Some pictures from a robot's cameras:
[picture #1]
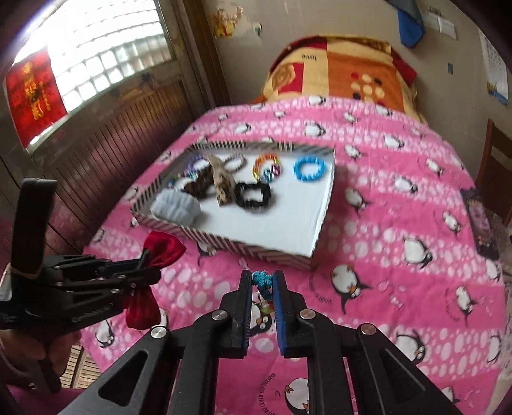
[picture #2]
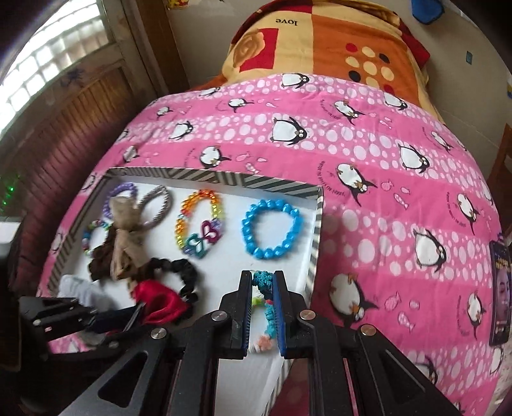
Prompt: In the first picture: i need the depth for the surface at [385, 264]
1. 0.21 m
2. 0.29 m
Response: 1

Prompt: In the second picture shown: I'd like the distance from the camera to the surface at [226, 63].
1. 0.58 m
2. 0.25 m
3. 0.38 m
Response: 3

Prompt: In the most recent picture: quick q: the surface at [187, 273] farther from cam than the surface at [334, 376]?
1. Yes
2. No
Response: 1

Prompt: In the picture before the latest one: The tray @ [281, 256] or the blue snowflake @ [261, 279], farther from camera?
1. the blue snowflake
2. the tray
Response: 2

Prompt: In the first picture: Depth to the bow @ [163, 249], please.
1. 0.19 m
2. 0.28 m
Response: 1

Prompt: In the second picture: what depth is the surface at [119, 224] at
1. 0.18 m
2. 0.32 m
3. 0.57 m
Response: 1

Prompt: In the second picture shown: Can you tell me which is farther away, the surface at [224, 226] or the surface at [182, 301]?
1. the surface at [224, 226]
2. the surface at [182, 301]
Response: 1

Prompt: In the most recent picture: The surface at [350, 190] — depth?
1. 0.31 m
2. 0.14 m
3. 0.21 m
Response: 3

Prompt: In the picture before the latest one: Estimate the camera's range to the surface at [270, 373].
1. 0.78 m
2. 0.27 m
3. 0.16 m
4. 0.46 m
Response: 3

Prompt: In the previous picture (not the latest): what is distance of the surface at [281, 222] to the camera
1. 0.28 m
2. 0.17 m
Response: 1

